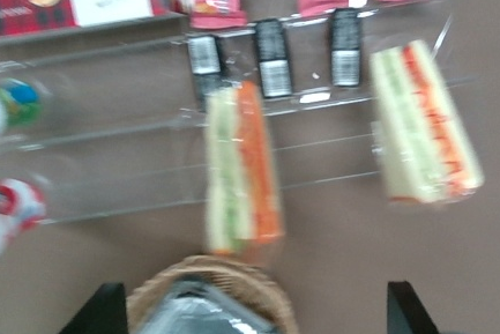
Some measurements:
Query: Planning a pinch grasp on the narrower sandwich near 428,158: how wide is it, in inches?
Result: Just about 2.5 in.
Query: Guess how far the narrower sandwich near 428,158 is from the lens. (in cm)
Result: Estimated at 33.0 cm.
